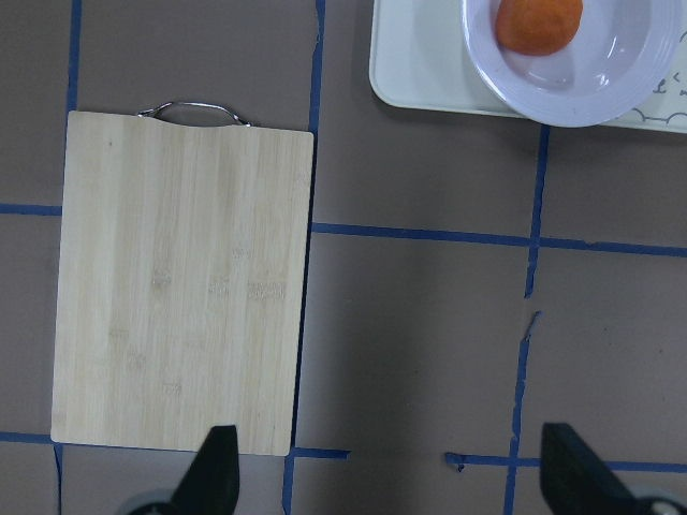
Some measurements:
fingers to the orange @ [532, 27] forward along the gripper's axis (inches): 12.7
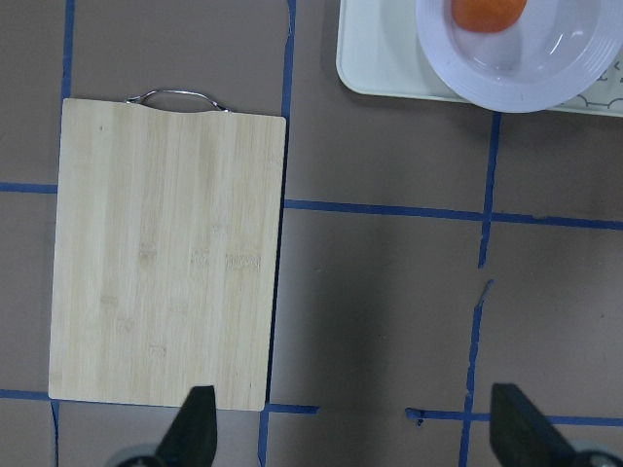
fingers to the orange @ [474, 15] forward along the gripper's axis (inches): 12.6
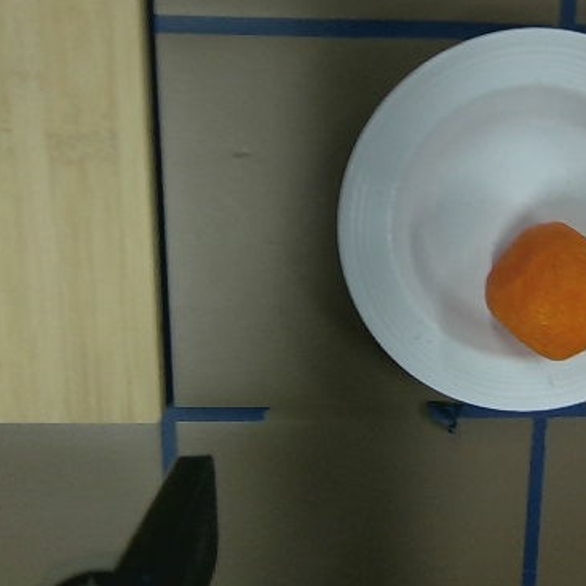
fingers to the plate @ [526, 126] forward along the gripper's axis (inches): 11.3
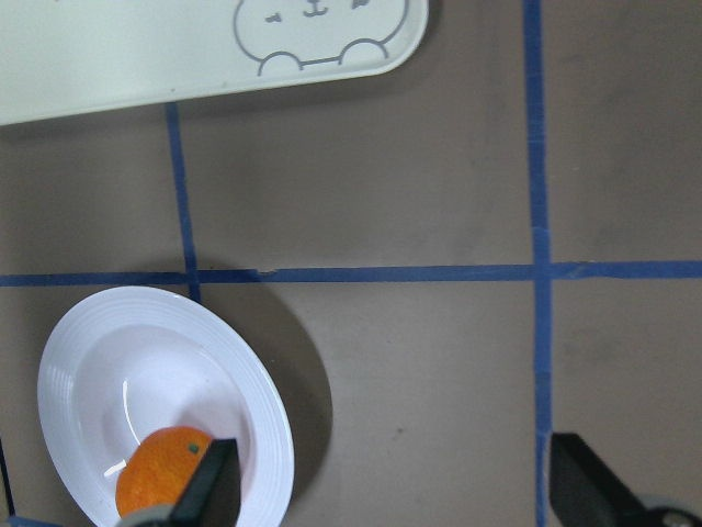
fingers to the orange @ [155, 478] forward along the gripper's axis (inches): 6.7
